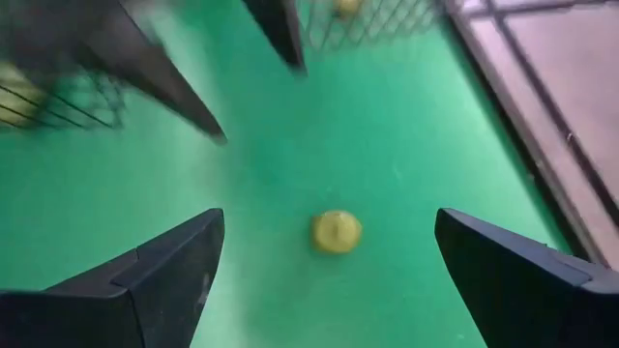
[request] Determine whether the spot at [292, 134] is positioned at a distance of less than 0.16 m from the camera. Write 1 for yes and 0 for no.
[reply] 0
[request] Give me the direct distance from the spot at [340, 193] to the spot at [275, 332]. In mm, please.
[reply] It comes to 158 mm.
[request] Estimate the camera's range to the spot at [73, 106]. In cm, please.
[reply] Looks like 36.8 cm.
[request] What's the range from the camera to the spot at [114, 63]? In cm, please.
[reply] About 13.8 cm from the camera.
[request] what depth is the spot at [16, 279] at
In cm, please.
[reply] Somewhere near 29.7 cm.
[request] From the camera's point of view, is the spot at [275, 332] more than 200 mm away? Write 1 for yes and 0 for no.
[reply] 1
